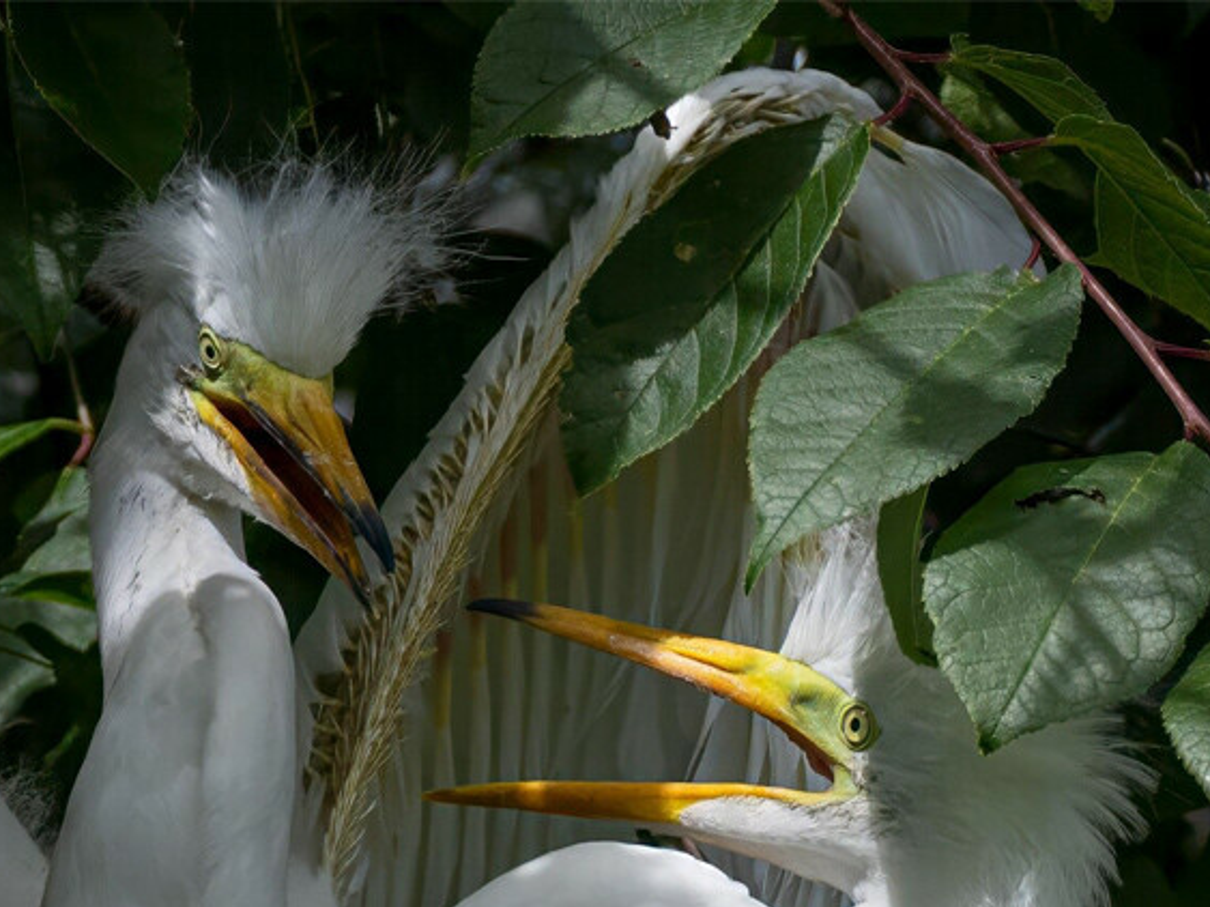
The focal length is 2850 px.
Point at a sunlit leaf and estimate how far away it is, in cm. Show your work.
Location: (699, 293)
Edge pixels: (570, 469), (837, 121)
Size in the image = √((837 − 570)² + (469 − 121)²) = 439 px
Actual size ≈ 10.5 cm
Depth = focal length × actual size ÷ size in the image = 2850 × 10.5 ÷ 439 = 68.2 cm
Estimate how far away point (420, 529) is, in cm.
94.9
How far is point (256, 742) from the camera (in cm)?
85.8
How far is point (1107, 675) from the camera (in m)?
0.600
